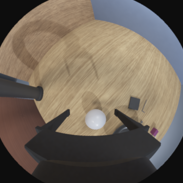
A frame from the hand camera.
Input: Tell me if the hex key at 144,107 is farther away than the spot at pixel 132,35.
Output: No
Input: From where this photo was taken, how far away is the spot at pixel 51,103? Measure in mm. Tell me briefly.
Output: Looking through the camera, the spot at pixel 51,103 is about 264 mm away.
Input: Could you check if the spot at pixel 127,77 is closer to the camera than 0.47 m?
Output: Yes
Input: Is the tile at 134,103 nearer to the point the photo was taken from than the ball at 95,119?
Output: No
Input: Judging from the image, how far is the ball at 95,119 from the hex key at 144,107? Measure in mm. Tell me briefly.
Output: From the ball at 95,119 to the hex key at 144,107 it is 205 mm.
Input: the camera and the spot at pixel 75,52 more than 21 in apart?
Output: No
